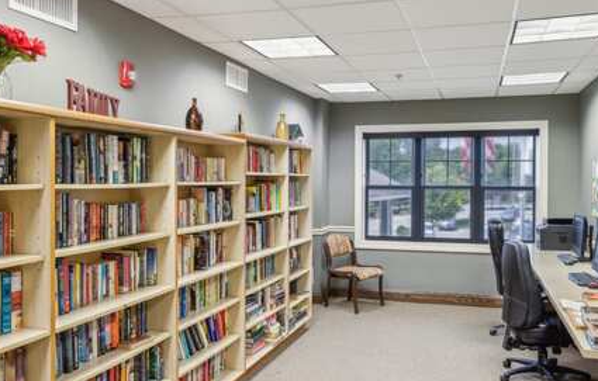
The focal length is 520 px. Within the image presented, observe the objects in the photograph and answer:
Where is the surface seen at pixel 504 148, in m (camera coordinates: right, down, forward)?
(2.53, -0.52, 6.19)

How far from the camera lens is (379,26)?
328 centimetres

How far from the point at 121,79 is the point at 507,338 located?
136 inches

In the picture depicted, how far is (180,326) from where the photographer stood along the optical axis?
309cm

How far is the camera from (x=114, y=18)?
3.00 m

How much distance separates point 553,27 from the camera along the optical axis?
3281 millimetres

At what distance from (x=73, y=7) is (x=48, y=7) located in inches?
6.5

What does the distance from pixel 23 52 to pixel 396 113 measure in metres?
4.96

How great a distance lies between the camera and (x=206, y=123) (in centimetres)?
398

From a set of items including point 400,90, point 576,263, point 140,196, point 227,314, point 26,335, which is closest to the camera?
point 26,335

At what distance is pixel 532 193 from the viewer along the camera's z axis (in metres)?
6.10

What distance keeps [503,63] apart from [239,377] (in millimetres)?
3292

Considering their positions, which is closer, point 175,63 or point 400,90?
point 175,63

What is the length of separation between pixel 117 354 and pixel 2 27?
159 centimetres

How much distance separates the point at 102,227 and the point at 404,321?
146 inches

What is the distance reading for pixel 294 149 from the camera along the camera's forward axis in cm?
500

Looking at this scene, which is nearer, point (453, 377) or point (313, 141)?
point (453, 377)

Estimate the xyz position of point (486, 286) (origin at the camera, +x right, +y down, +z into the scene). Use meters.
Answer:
(2.24, 1.14, 6.11)

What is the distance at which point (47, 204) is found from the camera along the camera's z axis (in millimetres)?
2151

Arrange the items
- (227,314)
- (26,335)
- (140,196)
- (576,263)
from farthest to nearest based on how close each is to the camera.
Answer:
(576,263) → (227,314) → (140,196) → (26,335)

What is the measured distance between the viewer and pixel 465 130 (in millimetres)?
6224

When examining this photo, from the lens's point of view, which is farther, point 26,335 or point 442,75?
point 442,75

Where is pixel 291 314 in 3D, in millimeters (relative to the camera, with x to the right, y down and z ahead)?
(-57, 1141, 4850)
